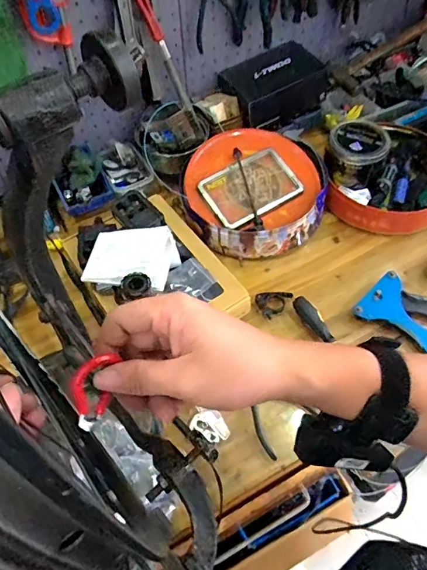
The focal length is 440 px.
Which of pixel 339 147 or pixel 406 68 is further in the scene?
pixel 406 68

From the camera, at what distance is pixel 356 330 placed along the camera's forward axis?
0.783 metres

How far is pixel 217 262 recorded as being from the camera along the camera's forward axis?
80.2cm

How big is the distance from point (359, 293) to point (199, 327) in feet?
2.141

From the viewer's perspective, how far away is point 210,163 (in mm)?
897

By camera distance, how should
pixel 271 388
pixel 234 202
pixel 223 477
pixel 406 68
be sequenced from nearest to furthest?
pixel 271 388, pixel 223 477, pixel 234 202, pixel 406 68

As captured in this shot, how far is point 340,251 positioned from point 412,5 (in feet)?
2.189

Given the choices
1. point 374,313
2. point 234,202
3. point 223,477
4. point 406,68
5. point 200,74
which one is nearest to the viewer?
point 223,477

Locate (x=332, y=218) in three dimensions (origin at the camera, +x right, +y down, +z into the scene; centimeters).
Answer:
(25.1, -14.0, 92.1)

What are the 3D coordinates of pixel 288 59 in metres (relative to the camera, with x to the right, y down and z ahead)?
(0.165, -0.499, 0.967)

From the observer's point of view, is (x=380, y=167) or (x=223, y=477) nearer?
(x=223, y=477)

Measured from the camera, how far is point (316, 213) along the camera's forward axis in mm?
872

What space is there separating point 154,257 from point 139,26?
0.438 meters

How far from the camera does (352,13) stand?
1.015 metres

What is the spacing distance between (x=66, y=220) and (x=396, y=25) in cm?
92.6

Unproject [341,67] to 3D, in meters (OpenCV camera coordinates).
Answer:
(0.310, -0.528, 1.059)

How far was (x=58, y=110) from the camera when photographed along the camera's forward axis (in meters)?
0.312

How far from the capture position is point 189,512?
0.310m

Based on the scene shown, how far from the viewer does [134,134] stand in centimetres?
98.0

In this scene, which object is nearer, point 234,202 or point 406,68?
point 234,202

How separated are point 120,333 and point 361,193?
797mm

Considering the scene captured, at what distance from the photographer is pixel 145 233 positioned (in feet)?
2.587

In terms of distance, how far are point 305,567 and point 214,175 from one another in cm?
110.4
